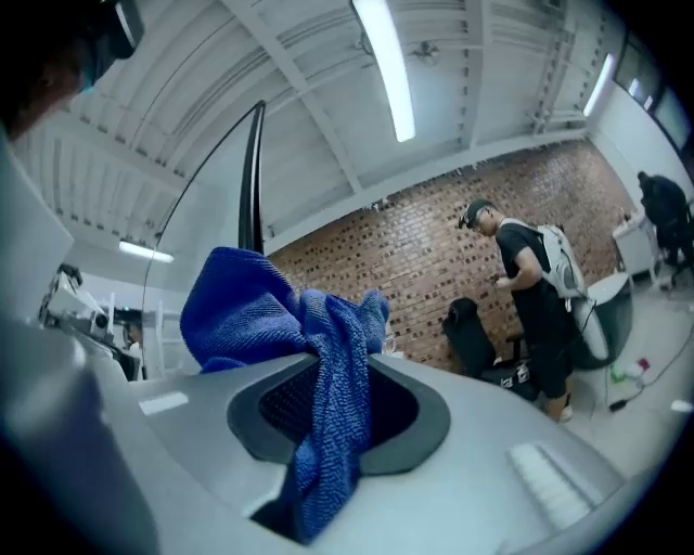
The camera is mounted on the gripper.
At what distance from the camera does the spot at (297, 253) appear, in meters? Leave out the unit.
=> 2.019
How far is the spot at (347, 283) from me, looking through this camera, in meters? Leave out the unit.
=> 1.702
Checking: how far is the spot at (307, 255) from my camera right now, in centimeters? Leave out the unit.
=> 195.8
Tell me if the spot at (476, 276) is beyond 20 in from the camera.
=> yes
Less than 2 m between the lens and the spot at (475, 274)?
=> yes
